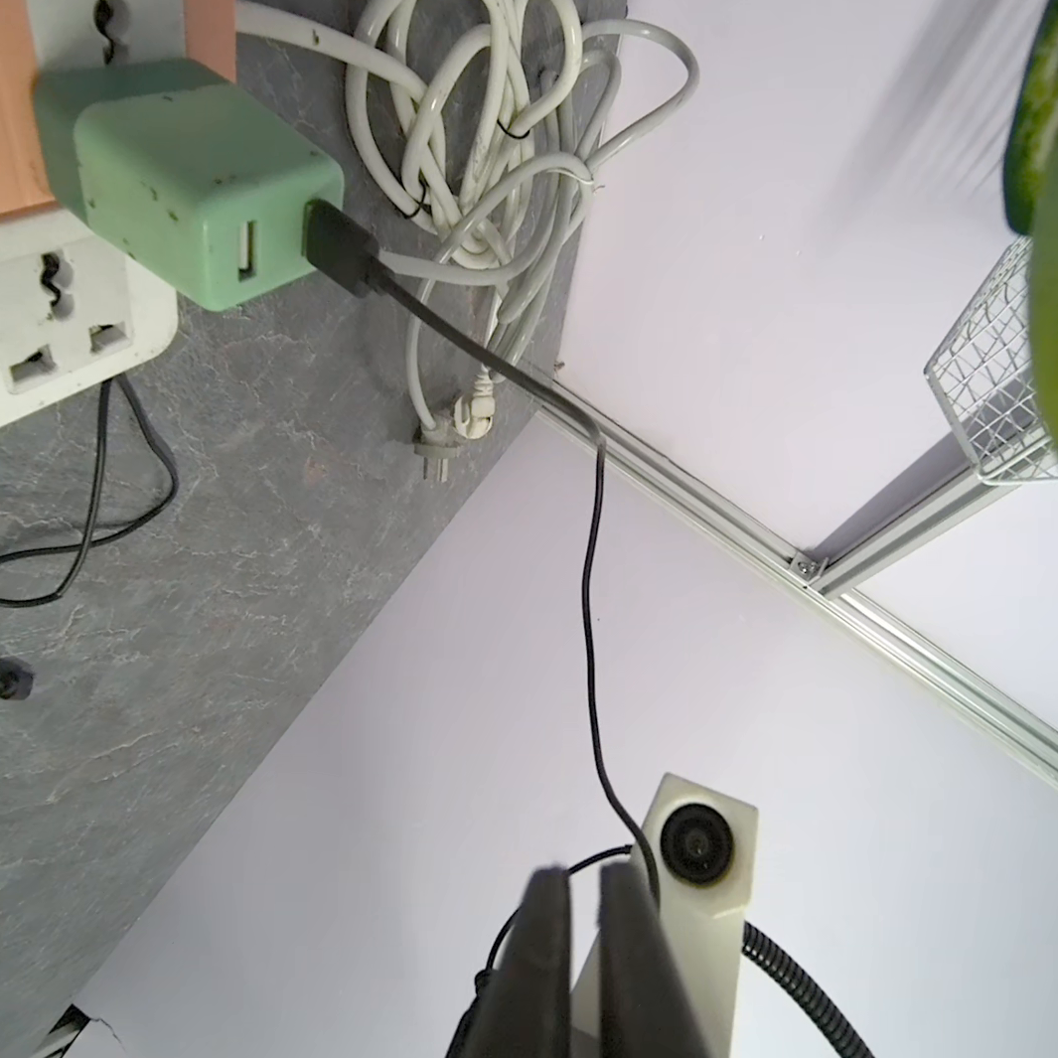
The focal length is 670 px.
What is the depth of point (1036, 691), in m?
0.733
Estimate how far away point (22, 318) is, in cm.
15.3
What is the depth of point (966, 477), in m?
0.539
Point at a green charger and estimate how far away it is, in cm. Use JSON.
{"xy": [180, 167], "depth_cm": 12.8}
